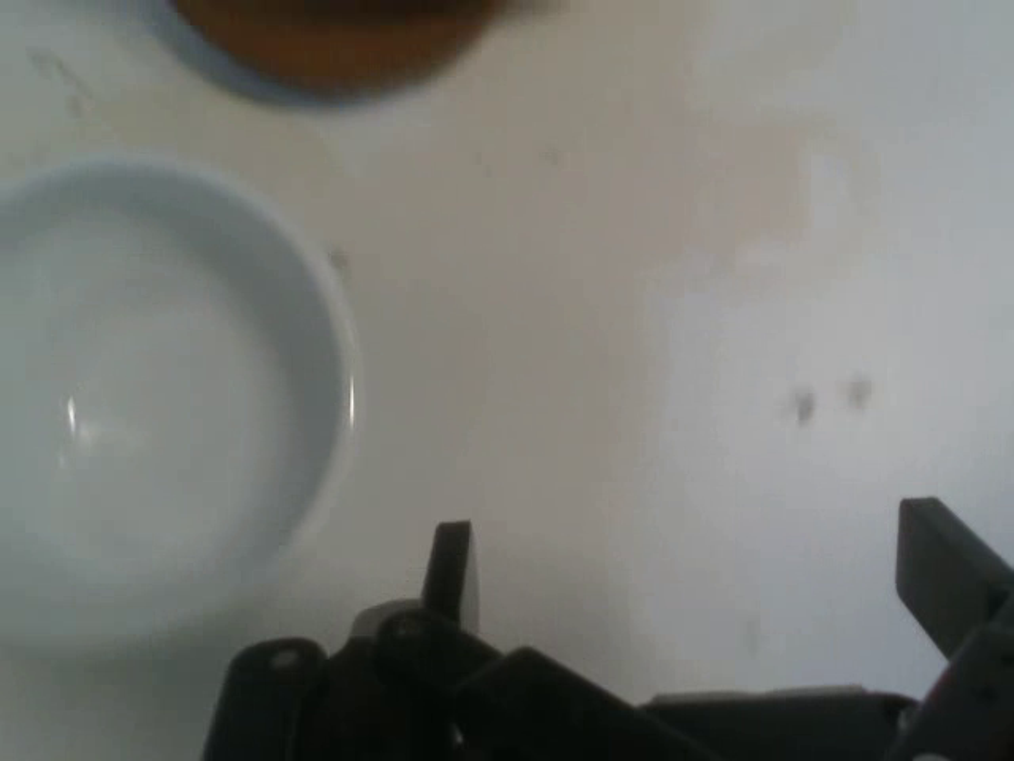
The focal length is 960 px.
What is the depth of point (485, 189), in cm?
34.0
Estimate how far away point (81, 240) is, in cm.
29.6
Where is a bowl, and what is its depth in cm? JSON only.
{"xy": [178, 341], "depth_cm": 32.5}
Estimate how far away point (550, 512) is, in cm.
32.5
